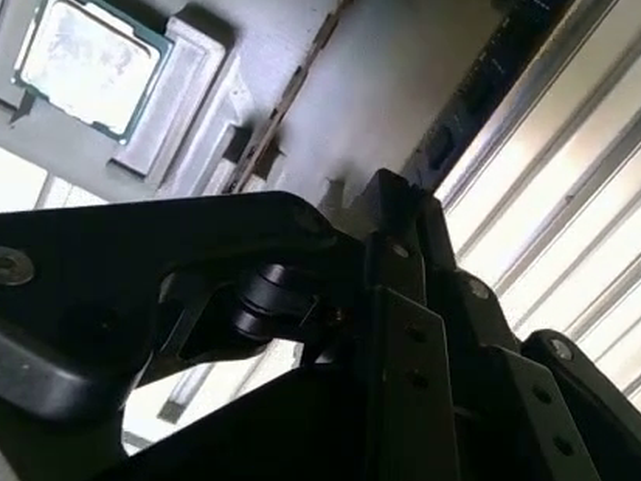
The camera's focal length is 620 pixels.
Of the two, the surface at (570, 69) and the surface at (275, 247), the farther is the surface at (570, 69).
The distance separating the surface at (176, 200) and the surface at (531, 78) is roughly 13.6 centimetres.
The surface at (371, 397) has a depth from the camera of 7.4 centimetres.
